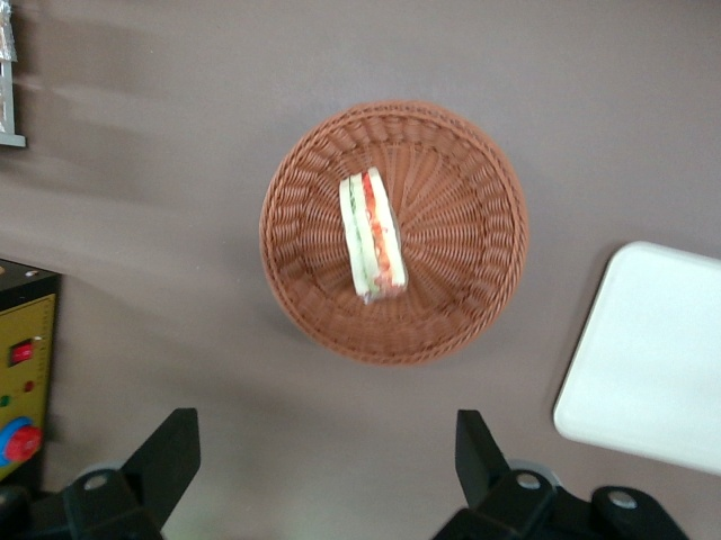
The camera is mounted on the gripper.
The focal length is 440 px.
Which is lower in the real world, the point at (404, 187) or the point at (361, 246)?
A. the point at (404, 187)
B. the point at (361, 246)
A.
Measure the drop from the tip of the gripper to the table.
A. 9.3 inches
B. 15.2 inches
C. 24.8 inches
B.
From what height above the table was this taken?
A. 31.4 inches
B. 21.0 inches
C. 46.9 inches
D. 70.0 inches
B.
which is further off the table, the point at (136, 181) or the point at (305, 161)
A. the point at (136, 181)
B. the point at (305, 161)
B.
